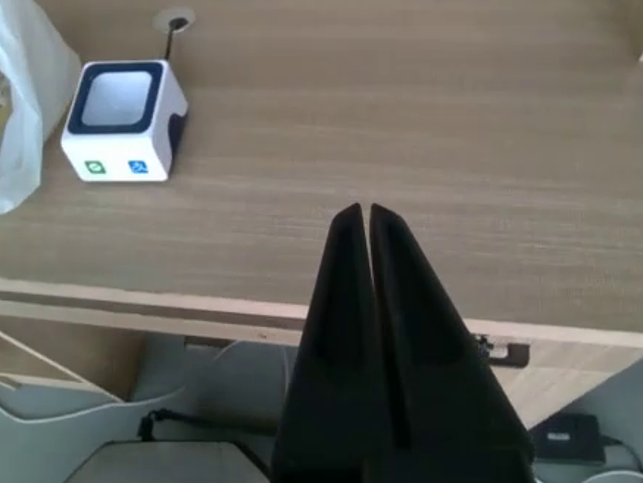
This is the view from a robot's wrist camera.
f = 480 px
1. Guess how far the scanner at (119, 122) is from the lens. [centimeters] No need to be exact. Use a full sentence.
The scanner at (119, 122) appears at a camera distance of 48 cm.
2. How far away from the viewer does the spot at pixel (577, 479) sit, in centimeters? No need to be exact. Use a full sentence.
The distance between the lens and the spot at pixel (577, 479) is 100 cm.
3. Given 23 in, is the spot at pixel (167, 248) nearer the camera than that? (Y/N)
Y
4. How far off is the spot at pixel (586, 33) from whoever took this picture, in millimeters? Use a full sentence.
The camera is separated from the spot at pixel (586, 33) by 596 mm.
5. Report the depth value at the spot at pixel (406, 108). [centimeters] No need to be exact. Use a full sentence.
The depth of the spot at pixel (406, 108) is 55 cm.
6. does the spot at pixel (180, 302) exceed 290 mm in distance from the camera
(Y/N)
Y
